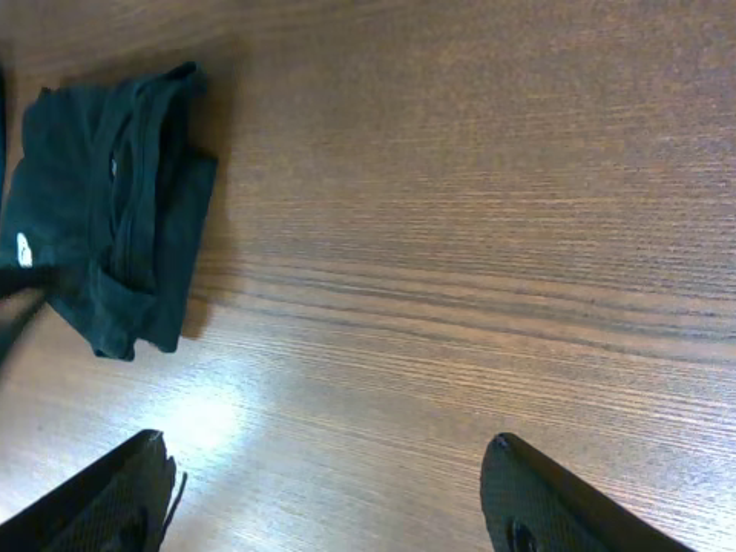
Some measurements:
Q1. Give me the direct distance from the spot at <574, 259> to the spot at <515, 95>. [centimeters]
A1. 8.1cm

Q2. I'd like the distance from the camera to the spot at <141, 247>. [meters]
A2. 0.310m

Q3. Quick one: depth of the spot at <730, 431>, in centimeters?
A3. 22.2cm

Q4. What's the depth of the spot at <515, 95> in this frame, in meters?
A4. 0.238m

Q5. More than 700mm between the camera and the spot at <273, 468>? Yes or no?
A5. no

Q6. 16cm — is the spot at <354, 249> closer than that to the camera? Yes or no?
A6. no

